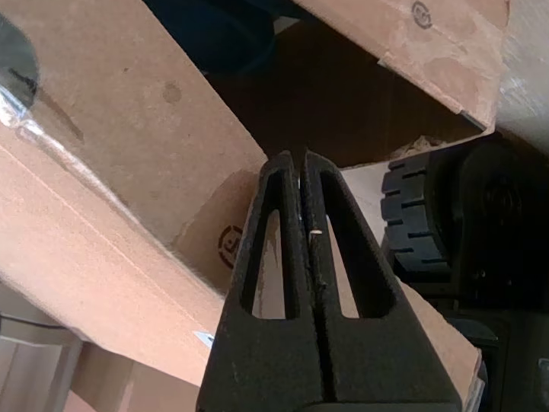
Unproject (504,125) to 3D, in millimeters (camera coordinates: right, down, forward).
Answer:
(206, -73, 444)

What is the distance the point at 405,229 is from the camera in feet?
1.325

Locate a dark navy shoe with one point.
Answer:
(202,7)

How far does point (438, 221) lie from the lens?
15.35 inches

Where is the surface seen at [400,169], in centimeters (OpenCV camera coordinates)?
(10.4, -3.1, 41.3)

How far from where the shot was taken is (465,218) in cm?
38.6

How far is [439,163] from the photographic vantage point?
0.400 metres

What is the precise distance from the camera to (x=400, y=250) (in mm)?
415

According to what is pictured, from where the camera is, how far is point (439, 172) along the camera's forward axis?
39.9 cm

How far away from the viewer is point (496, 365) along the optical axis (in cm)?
30.5

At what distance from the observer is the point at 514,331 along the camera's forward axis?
1.000 ft
